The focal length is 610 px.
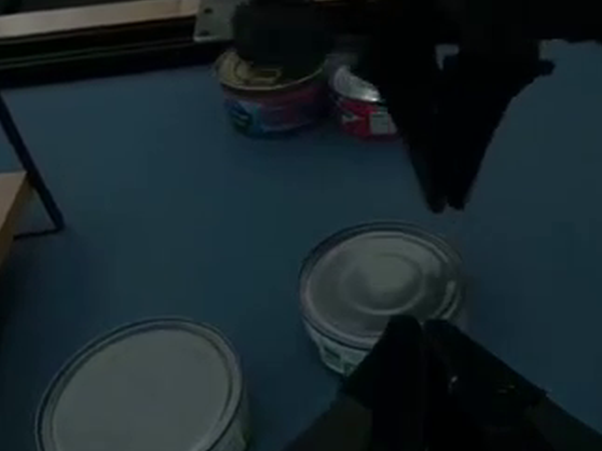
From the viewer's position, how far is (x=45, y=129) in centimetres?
51.1

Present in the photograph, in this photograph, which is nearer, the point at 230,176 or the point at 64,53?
the point at 230,176

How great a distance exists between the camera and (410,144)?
0.265 metres

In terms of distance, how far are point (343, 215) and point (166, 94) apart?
0.754 feet

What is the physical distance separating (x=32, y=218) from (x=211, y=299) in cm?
15.4

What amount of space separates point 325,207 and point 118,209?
13.9 centimetres

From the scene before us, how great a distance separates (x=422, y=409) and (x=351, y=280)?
0.726ft

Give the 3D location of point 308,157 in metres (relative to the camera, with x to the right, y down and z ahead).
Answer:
(0.006, -0.048, 0.438)

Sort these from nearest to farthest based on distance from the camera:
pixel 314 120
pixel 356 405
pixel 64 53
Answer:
1. pixel 356 405
2. pixel 314 120
3. pixel 64 53

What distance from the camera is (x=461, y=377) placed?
3.09 inches

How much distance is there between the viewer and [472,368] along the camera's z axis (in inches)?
3.17

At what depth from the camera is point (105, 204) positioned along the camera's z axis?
0.426m

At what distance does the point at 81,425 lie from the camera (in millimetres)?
255

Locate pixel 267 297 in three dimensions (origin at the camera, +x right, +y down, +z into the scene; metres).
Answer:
(-0.018, 0.040, 0.340)

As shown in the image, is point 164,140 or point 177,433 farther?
point 164,140

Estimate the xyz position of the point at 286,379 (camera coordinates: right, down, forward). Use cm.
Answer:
(-0.7, 7.5, 29.7)

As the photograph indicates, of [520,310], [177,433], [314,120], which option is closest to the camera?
[177,433]

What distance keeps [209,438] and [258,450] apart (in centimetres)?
3.6

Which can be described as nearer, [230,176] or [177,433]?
[177,433]

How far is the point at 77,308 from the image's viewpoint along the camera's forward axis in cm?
35.3

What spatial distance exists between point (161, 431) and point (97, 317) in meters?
0.117

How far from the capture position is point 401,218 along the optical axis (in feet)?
1.230

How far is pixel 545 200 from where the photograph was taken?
1.213 feet
